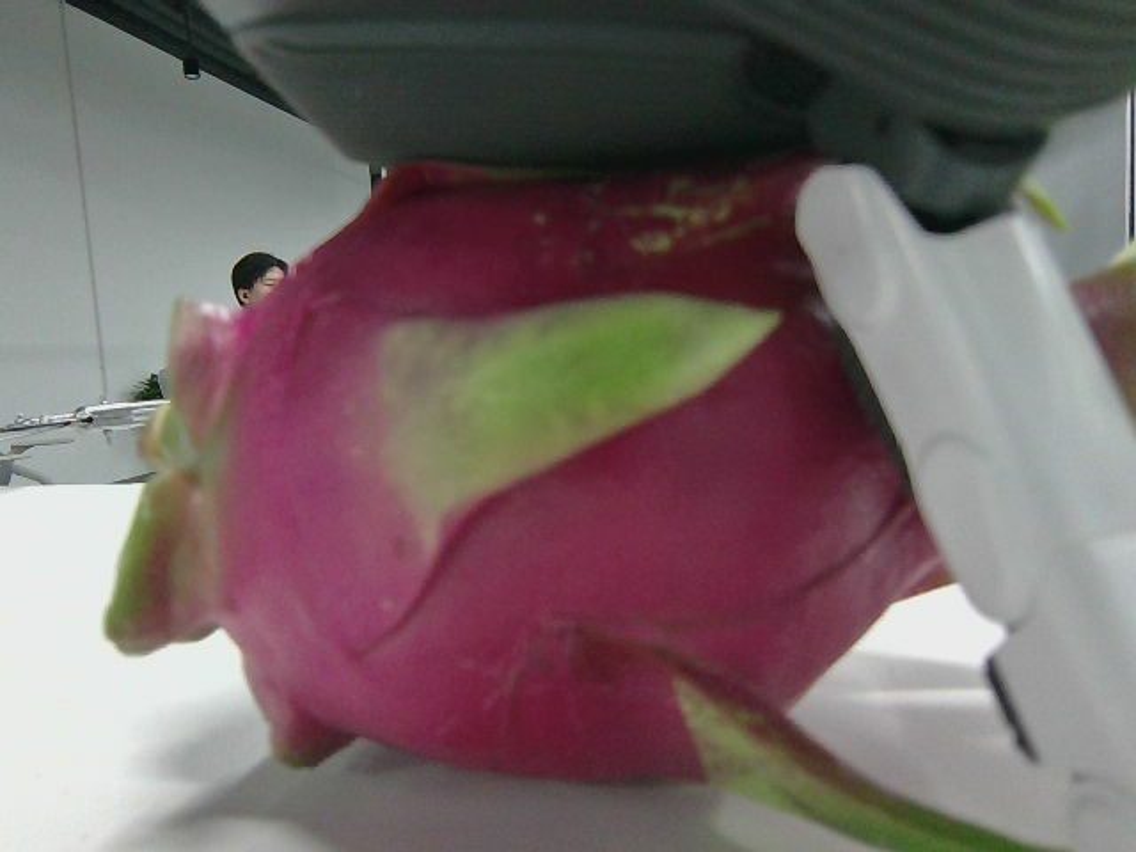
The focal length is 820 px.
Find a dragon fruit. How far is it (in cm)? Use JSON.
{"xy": [538, 430], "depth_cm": 9.3}
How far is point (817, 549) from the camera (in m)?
0.099
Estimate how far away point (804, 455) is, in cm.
9.6
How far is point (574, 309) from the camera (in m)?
0.094
